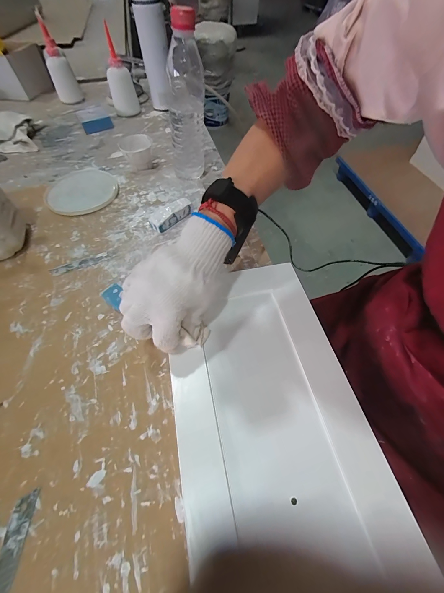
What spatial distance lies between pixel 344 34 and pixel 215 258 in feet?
0.675

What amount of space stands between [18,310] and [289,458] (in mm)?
362

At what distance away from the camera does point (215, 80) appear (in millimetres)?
1956

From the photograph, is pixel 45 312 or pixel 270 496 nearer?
pixel 270 496

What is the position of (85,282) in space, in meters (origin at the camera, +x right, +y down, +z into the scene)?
(-0.189, -0.019, 0.359)

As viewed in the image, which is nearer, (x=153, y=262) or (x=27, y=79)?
(x=153, y=262)

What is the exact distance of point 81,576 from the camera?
0.650 ft

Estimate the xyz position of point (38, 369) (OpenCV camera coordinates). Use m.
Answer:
(-0.205, 0.081, 0.290)

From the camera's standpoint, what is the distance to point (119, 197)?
0.465 metres

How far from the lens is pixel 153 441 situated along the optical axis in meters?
0.249

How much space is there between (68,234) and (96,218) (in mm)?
51

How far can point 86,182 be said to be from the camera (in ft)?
1.574

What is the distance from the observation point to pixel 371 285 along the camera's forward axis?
0.388 meters

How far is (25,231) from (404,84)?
508mm

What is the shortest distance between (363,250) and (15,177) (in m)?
1.538

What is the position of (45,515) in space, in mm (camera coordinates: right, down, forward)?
(-149, 185, 219)

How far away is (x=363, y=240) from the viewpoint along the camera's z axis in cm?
147.3

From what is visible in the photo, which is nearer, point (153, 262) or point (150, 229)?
point (153, 262)

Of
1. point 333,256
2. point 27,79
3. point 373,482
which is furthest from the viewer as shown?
point 333,256

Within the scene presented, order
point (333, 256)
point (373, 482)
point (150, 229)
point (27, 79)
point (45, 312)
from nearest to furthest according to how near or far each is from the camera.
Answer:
point (373, 482) < point (45, 312) < point (150, 229) < point (27, 79) < point (333, 256)

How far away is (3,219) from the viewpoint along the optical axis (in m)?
0.361

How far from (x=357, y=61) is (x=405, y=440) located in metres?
0.357

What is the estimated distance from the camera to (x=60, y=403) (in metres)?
0.269
